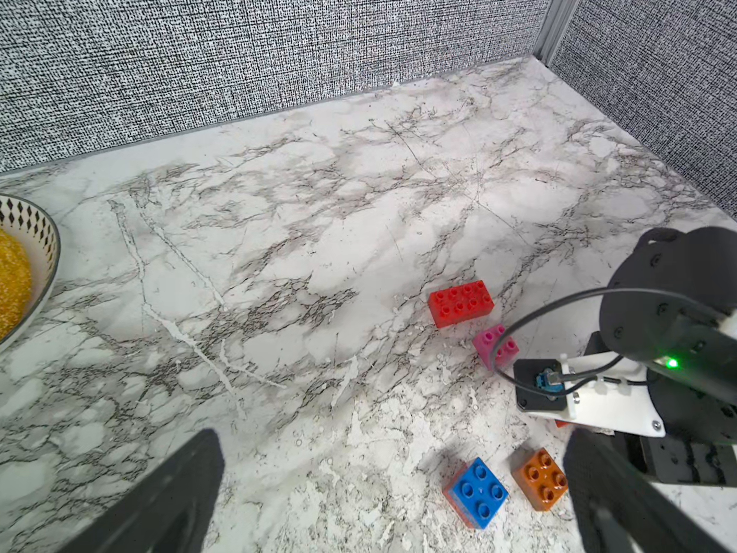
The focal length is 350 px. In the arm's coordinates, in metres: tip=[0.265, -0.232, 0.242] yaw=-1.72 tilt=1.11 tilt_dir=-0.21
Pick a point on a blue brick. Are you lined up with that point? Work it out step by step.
Blue brick: pixel (478, 493)
Spot straight below the gripper: (350, 497)
Error right in the image ≈ 0.094 m
Error up in the image ≈ 0.001 m
Image right, in the arm's axes = (cos(yaw), sin(yaw)) = (cos(-1.72), sin(-1.72)) = (-0.149, -0.989)
Image up, in the arm's axes = (-sin(yaw), cos(yaw)) = (0.989, -0.149)
Move = error right · image right + error up · image up = 0.094 · (-0.149, -0.989) + 0.001 · (0.989, -0.149) = (-0.013, -0.093) m
Goal = tip + move = (0.265, -0.232) + (-0.013, -0.093) = (0.252, -0.325) m
Length of the move = √((-0.013)² + (-0.093)²) = 0.094 m
Lined up (within 0.02 m)? 0.094 ≥ 0.02, so no
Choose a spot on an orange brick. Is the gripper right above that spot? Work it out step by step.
Orange brick: pixel (541, 480)
Spot straight below the gripper: (350, 497)
Error right in the image ≈ 0.152 m
Error up in the image ≈ 0.011 m
Image right, in the arm's axes = (cos(yaw), sin(yaw)) = (cos(-1.72), sin(-1.72)) = (-0.149, -0.989)
Image up, in the arm's axes = (-sin(yaw), cos(yaw)) = (0.989, -0.149)
Move = error right · image right + error up · image up = 0.152 · (-0.149, -0.989) + 0.011 · (0.989, -0.149) = (-0.012, -0.152) m
Goal = tip + move = (0.265, -0.232) + (-0.012, -0.152) = (0.253, -0.384) m
Length of the move = √((-0.012)² + (-0.152)²) = 0.152 m
Lined up (within 0.02 m)? 0.152 ≥ 0.02, so no
